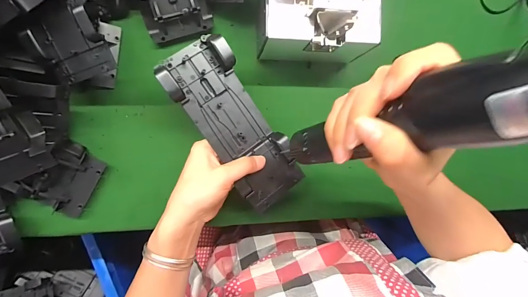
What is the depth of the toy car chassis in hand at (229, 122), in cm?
30.8
